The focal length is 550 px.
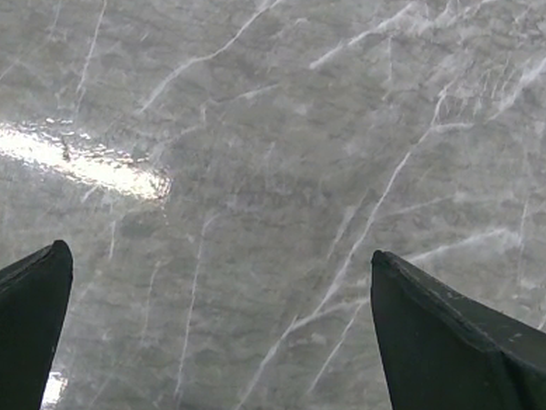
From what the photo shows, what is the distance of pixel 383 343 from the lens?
13.8 centimetres

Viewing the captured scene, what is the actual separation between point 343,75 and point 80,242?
178mm

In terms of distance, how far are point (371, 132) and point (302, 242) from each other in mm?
78

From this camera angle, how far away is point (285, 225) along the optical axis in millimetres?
311

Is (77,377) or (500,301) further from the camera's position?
(500,301)

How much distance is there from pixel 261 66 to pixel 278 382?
0.582 ft

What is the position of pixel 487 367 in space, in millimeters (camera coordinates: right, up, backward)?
(31, -24, -82)

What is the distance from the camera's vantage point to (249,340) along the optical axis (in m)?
0.301

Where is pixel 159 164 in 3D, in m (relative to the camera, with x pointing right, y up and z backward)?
(-0.062, 0.022, -0.296)

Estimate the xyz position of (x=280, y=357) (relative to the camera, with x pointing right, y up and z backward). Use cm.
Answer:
(0.3, -8.4, -30.4)

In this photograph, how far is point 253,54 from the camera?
31.5 cm

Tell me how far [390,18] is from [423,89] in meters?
0.047

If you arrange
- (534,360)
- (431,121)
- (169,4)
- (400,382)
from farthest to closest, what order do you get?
(431,121) > (169,4) > (400,382) > (534,360)

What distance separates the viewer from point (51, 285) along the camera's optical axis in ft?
0.433

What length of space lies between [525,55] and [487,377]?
1.091 feet

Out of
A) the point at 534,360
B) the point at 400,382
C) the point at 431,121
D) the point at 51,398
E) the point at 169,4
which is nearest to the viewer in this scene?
the point at 534,360

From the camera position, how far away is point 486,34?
1.165ft

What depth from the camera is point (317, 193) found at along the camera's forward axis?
0.318 m

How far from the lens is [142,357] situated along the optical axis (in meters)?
0.285

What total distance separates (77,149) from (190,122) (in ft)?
0.204

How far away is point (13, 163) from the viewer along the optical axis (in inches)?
10.90

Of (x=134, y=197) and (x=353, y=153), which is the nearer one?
(x=134, y=197)
